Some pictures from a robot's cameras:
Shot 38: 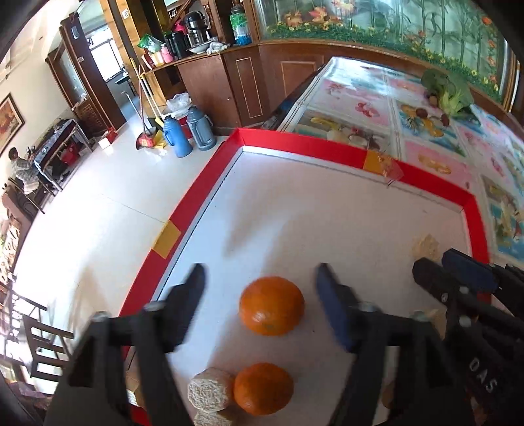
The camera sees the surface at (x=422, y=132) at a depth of 21.1 centimetres.
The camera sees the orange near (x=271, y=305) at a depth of 9.2 centimetres.
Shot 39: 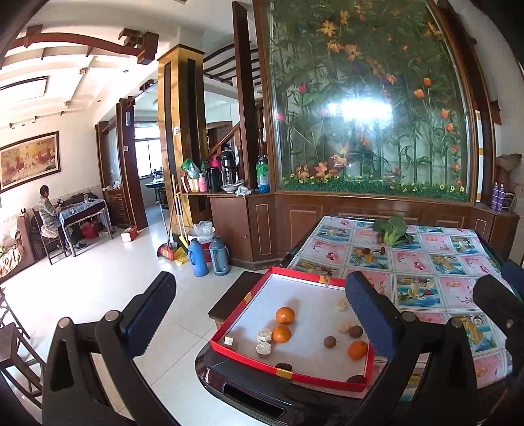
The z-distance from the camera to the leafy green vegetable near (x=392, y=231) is 58.9 centimetres.
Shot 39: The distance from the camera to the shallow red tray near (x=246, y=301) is 38.8 centimetres.
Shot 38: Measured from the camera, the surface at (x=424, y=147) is 19.4 centimetres away.
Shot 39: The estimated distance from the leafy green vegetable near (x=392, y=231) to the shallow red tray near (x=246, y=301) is 53.9 centimetres.
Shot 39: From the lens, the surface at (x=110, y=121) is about 318.4 centimetres away.
